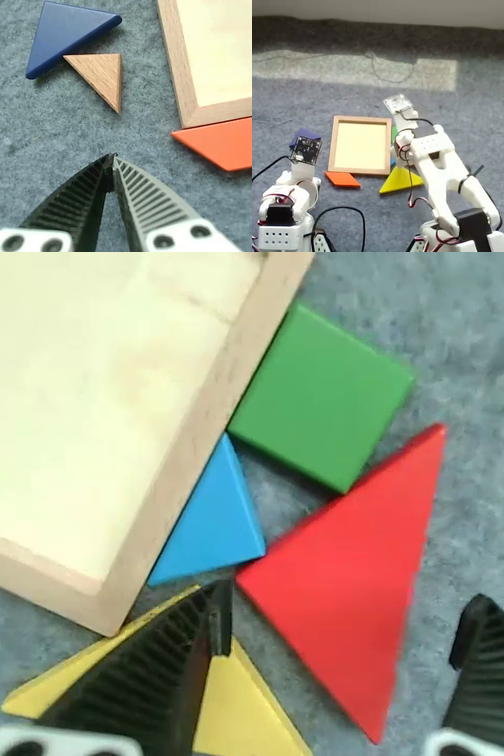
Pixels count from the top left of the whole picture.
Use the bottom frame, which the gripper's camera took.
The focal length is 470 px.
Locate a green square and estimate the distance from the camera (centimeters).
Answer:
(322,397), 11.6 centimeters

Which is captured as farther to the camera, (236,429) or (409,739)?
(409,739)

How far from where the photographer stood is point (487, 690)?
0.272 feet

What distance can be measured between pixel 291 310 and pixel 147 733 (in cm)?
9.4

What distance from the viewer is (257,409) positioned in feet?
0.386

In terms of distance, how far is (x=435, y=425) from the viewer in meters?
0.123

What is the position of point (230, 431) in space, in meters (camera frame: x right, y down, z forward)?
(-0.005, -0.018, 0.120)

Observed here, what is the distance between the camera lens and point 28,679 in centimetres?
14.7

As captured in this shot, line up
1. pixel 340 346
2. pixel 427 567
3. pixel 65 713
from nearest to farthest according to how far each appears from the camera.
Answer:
1. pixel 65 713
2. pixel 340 346
3. pixel 427 567

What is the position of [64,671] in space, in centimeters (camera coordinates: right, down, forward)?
(-5.4, 4.8, 13.7)

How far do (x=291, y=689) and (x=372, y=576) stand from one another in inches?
1.88

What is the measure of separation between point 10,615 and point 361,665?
10.4cm

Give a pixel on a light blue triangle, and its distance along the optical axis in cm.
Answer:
[209,525], 12.7 cm

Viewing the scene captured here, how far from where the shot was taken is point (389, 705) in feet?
0.449

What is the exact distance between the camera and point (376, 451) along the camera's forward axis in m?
0.128

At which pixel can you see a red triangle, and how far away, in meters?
(356,567), 0.127 meters

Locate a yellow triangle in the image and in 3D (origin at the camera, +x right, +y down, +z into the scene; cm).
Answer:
(230,703), at (-0.6, 5.7, 13.6)

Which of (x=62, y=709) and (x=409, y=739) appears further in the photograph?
(x=409, y=739)

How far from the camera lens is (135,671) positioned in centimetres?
9.0

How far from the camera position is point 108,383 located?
0.398 ft
